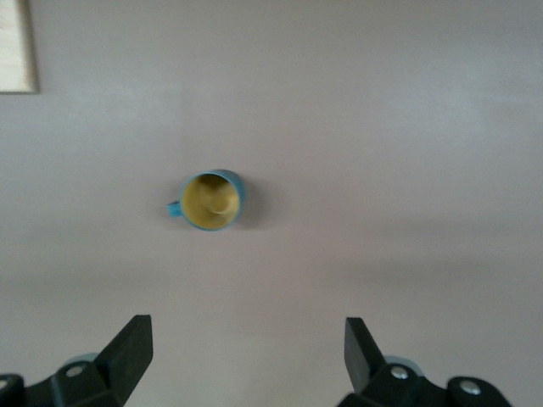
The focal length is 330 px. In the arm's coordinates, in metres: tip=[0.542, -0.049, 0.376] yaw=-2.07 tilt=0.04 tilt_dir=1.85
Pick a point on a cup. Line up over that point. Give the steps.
Cup: at (212, 195)
Going straight down, the gripper lands at: (271, 207)
Gap right in the picture: about -0.096 m
Gap up in the picture: about 0.020 m
Picture right, in the arm's axes = (cos(yaw), sin(yaw)) = (cos(-2.07), sin(-2.07)) = (-0.479, -0.878)
Picture up, in the arm's axes = (-sin(yaw), cos(yaw)) = (0.878, -0.479)
Move = gap right * picture right + gap up * picture up = -0.096 * (-0.479, -0.878) + 0.020 * (0.878, -0.479) = (0.064, 0.075) m
Target = tip + move = (0.542, -0.049) + (0.064, 0.075) = (0.606, 0.026) m
Length of the move = sqrt(0.064^2 + 0.075^2) = 0.099 m
Lined up before the move (within 0.02 m)? 0.099 >= 0.02, so no
